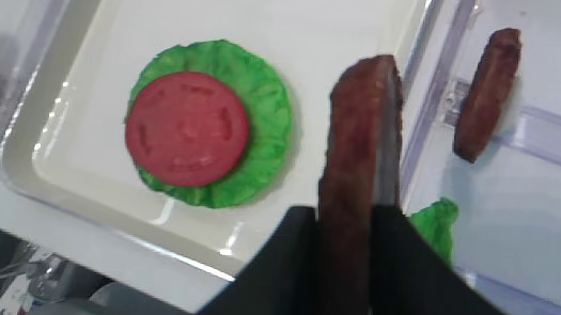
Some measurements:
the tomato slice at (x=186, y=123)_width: 83 millimeters
